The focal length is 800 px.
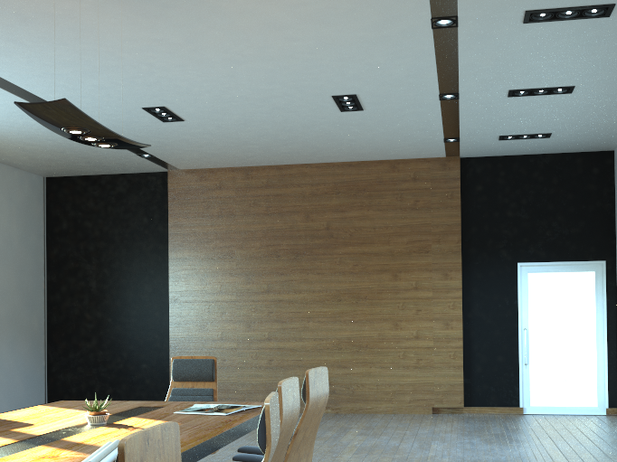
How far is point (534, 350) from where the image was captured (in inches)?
445

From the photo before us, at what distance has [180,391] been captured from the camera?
21.1ft

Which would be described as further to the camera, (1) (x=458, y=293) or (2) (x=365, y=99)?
(1) (x=458, y=293)

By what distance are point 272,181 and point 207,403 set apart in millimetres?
6628

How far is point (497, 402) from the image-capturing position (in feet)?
37.1

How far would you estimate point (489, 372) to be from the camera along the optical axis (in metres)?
11.4

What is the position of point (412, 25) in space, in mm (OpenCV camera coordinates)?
(817, -1609, 6476)

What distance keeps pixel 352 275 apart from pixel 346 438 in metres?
3.17

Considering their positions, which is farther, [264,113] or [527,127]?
[527,127]

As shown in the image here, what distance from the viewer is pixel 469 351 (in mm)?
11445

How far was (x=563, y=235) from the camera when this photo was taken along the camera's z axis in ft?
37.3

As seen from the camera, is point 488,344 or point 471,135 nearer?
point 471,135

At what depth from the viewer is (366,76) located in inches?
307

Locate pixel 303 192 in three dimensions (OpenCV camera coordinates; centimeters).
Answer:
(-7, -57, 1205)

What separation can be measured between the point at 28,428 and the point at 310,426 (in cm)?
167

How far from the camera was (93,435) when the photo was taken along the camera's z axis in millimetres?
4310

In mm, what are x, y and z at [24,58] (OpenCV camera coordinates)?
(-2470, -1496, 7163)

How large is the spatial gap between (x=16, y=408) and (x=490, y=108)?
801 centimetres

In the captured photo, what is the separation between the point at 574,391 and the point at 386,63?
6.12 m

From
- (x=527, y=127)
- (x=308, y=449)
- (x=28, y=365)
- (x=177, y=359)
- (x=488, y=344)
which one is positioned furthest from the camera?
(x=28, y=365)

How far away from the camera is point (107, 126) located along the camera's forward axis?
9.64 meters

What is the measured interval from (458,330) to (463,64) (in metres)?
4.97

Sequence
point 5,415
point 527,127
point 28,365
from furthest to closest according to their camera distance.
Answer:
1. point 28,365
2. point 527,127
3. point 5,415
